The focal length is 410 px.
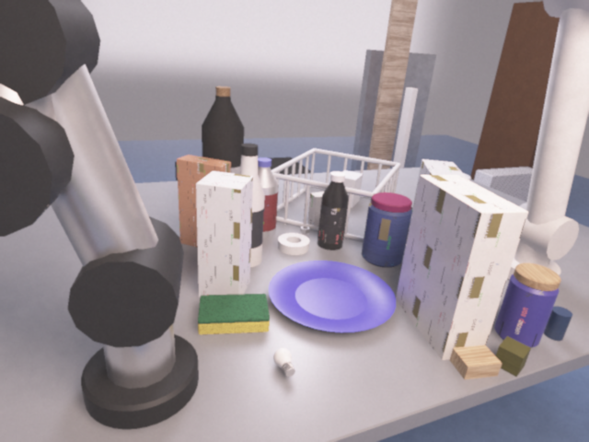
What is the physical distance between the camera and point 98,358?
499 mm

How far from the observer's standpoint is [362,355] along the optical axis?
0.588 m

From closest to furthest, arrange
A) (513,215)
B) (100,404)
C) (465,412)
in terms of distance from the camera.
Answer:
(100,404) < (513,215) < (465,412)

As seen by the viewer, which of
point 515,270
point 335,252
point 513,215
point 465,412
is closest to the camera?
point 513,215

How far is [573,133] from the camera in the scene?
68.0cm

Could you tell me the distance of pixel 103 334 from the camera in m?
0.408

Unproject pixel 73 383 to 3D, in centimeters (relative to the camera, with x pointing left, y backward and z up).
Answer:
(27.2, -50.6, -19.9)

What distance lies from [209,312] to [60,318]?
0.224 meters

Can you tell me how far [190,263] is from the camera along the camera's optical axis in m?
0.791

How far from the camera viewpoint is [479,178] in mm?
2104

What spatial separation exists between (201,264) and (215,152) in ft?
0.887

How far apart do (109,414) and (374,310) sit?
0.408 m

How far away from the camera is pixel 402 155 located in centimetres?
277.6

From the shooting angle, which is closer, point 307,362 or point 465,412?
point 307,362

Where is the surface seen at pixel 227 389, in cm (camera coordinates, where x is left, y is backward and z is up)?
(8.3, -51.4, -21.1)

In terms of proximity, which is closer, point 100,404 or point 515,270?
point 100,404

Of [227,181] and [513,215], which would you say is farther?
[227,181]

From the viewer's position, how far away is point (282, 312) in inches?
26.34

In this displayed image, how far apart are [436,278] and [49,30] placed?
53.6 centimetres

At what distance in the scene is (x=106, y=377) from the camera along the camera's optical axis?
474 millimetres

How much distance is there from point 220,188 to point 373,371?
337mm

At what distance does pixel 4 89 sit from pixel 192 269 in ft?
1.651

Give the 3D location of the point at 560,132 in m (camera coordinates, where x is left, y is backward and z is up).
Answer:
(-0.441, -0.685, 0.148)
